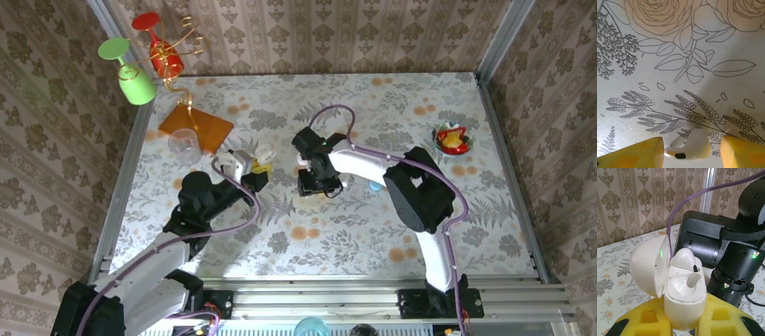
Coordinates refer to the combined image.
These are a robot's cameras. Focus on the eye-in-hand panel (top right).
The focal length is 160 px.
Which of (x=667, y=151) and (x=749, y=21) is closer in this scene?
(x=749, y=21)

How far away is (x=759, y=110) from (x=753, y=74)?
0.020 m

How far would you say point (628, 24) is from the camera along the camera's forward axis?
81 millimetres

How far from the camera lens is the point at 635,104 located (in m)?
0.097

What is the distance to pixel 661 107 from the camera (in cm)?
9.3

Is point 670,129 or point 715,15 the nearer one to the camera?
point 715,15

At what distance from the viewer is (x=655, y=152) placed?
3.03 inches

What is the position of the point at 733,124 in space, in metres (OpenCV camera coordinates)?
(0.029, 0.022, 0.085)

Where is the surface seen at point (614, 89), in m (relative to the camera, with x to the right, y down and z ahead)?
(-0.040, 0.003, 0.097)

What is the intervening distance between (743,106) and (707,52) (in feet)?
0.110

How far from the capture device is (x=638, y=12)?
78 mm

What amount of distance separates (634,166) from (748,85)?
62 millimetres

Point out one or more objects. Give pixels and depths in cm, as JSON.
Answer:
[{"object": "white earbud", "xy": [690, 148], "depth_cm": 8.1}, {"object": "floral tablecloth", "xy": [730, 36], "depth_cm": 7.0}]

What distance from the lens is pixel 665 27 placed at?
77 mm

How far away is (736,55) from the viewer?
72mm

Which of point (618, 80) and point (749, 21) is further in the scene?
point (618, 80)

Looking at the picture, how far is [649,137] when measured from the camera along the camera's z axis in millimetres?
104
